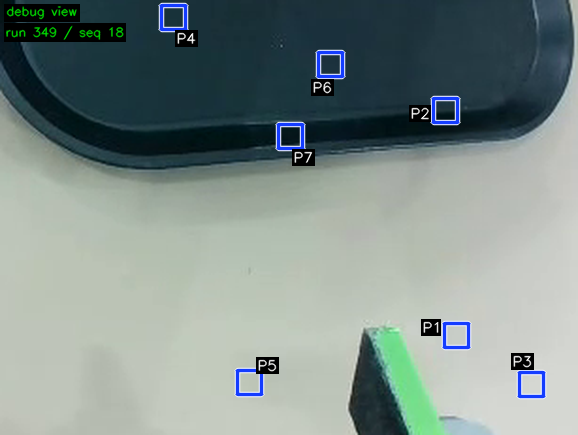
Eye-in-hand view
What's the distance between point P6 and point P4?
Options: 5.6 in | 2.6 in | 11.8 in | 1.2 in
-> 2.6 in
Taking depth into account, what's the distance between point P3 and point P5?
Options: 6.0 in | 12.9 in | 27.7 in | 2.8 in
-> 6.0 in
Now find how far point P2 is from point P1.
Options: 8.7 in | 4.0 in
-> 4.0 in
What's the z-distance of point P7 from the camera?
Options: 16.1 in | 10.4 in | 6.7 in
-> 10.4 in
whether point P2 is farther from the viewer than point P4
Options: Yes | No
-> Yes
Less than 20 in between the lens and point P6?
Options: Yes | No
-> Yes
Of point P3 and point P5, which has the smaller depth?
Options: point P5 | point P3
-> point P5
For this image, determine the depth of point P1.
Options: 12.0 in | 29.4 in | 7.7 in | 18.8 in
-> 12.0 in
